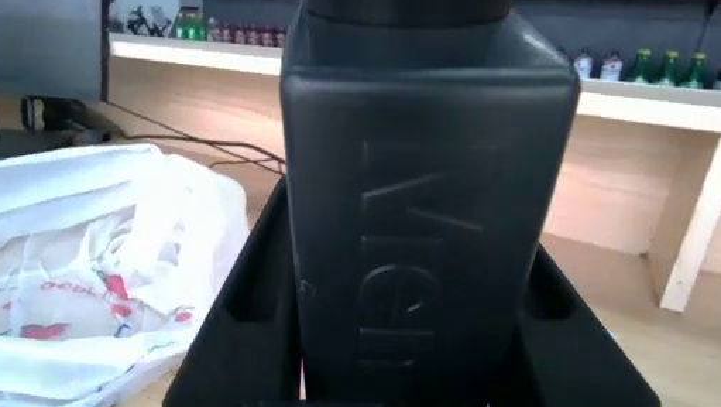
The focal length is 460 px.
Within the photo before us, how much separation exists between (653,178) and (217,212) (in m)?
0.424

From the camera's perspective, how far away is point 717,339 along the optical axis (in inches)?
14.61

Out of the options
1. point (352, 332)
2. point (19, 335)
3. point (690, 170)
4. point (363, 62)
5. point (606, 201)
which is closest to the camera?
point (363, 62)

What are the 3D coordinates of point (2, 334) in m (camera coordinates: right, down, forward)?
(-0.264, 0.096, 0.335)

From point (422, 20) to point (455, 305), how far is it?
43 mm

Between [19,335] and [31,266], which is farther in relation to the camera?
[31,266]

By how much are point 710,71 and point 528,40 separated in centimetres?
202.9

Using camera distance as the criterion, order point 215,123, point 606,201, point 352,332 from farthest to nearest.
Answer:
point 215,123
point 606,201
point 352,332

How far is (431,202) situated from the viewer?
63 mm

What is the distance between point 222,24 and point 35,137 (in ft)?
5.383

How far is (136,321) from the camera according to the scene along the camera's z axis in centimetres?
35.4

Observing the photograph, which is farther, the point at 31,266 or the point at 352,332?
the point at 31,266

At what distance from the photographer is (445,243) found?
0.067 meters

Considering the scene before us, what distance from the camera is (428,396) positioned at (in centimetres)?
8.6

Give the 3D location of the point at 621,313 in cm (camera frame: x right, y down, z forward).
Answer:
(22.4, 9.4, 40.2)

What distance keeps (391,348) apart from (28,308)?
1.299 feet

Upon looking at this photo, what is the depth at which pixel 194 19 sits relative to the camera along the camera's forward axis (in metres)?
2.181

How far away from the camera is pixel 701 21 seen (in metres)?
1.609

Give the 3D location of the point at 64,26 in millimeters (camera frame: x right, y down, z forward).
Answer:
(-398, -238, 608)

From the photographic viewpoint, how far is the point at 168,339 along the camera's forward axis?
0.905 ft

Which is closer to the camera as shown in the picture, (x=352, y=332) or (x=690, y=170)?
(x=352, y=332)

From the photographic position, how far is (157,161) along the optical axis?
17.75 inches

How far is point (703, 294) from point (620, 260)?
0.076m
